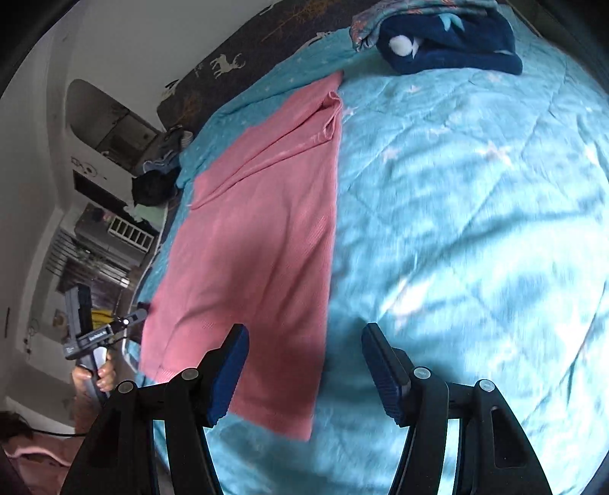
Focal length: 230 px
Is it point (163, 206) or point (154, 332) that's farther from the camera? Tell me briefly. Answer: Point (163, 206) is further away.
I'd like the distance from the camera to point (148, 239). Report lengths in inches. Tell me briefly. Answer: It's roughly 133 in from the lens.
Tell me how far into the scene point (297, 67) sits, measured from the camera. Report lengths in inches. Tell me briefly. Answer: That's 21 in.
